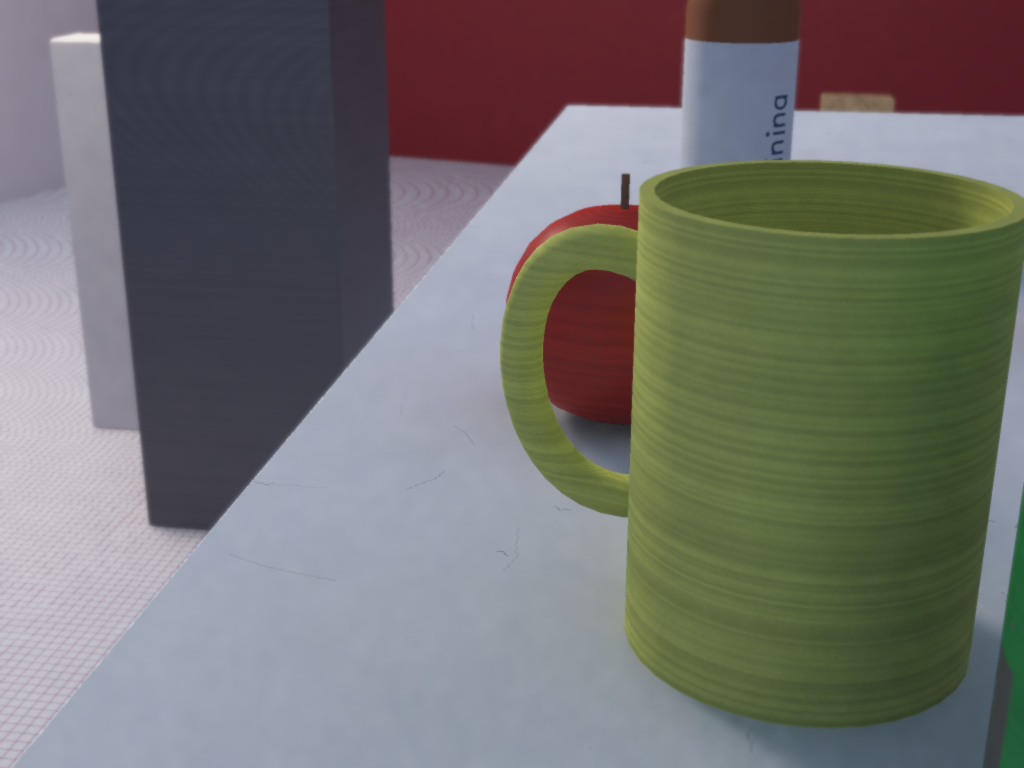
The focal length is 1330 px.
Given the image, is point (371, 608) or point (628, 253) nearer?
point (628, 253)

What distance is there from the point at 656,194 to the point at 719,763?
0.364 ft

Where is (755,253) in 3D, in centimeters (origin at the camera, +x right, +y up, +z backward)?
(4.2, 2.3, -23.0)

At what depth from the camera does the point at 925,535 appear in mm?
246

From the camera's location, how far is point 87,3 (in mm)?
3910

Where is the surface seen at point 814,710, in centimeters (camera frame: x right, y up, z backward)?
(5.8, -6.3, -25.5)

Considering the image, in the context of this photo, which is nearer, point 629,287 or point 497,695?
point 497,695

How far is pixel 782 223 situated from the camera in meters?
0.295

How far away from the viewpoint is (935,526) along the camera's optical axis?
24.6cm

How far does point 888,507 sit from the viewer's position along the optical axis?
0.241m

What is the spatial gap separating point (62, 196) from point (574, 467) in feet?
12.349

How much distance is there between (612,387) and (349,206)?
129.9 centimetres

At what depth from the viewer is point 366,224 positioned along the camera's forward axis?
5.647 feet

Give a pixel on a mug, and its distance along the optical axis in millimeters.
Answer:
[796, 426], 237 millimeters

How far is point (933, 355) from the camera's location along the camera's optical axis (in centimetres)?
23.3

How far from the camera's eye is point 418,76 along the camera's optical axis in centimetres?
427.6

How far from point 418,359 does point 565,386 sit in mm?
94

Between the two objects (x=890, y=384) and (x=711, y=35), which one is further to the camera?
(x=711, y=35)
